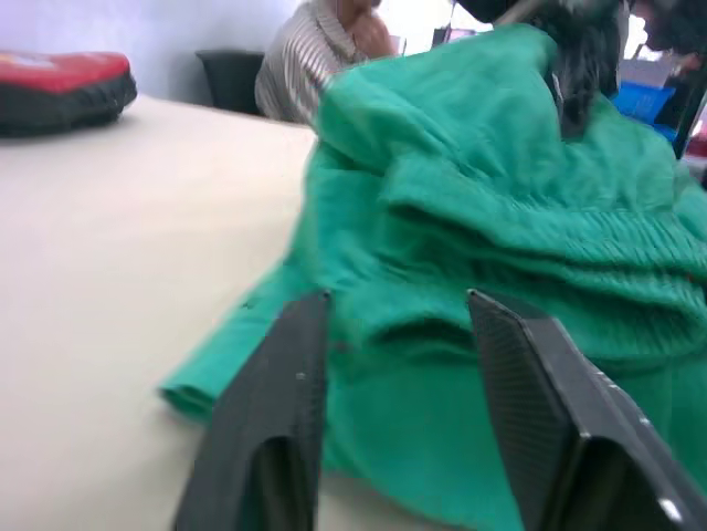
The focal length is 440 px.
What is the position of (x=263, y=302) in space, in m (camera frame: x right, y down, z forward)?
(-0.032, 0.014, 0.157)

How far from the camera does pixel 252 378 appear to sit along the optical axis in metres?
0.067

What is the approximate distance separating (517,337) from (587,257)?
0.203ft

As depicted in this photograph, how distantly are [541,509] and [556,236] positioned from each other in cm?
7.6

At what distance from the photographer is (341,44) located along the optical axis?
962mm

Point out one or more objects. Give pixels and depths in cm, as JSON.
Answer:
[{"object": "shorts", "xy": [497, 232], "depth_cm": 11.7}]

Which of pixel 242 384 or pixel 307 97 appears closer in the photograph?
pixel 242 384

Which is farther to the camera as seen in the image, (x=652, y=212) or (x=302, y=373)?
(x=652, y=212)

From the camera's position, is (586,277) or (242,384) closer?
(242,384)

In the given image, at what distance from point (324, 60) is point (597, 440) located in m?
1.032

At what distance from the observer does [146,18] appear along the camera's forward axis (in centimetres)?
76.2

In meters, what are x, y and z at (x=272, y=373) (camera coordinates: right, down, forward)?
(-0.013, 0.017, 0.067)

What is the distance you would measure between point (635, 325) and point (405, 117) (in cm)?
9.0

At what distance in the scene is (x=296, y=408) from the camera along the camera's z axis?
0.061m

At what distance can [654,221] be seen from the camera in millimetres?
130

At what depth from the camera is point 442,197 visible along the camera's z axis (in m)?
0.122

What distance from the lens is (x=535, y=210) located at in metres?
0.124

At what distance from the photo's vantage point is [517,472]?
71 mm
